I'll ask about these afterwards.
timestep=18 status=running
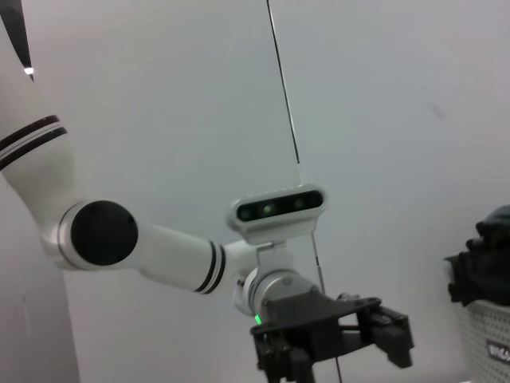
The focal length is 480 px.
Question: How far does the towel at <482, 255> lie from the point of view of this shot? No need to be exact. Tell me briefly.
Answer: Somewhere near 56 cm.

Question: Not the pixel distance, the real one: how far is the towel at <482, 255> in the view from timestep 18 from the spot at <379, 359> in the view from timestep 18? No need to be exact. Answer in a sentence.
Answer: The distance is about 27 cm.

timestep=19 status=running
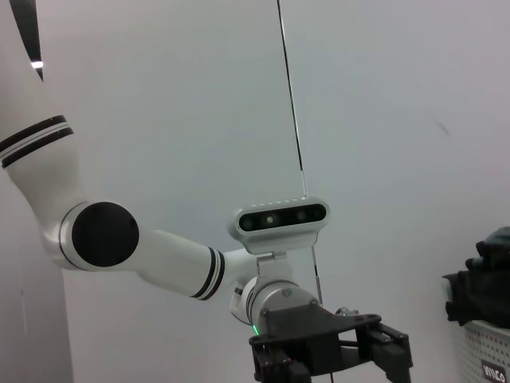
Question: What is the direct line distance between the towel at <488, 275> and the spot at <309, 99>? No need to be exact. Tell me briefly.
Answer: About 38 cm apart.

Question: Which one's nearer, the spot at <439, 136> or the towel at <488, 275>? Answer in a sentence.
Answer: The towel at <488, 275> is closest.

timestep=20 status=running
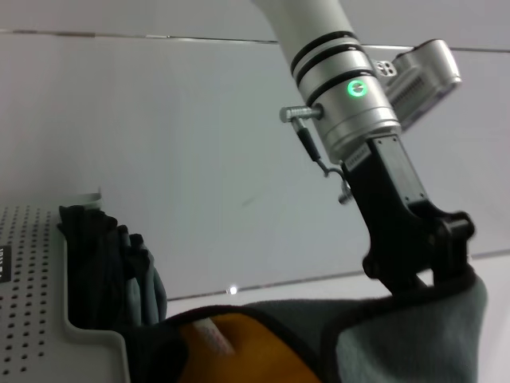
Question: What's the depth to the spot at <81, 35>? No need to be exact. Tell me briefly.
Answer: 56 cm from the camera.

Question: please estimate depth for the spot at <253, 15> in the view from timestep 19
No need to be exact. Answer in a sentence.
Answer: I'd say 79 cm.

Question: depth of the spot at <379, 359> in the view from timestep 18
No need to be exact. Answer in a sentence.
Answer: Its depth is about 74 cm.

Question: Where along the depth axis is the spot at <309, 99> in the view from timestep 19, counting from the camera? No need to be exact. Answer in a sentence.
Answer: It's about 78 cm away.

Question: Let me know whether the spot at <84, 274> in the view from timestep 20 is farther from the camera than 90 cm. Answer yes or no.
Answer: no

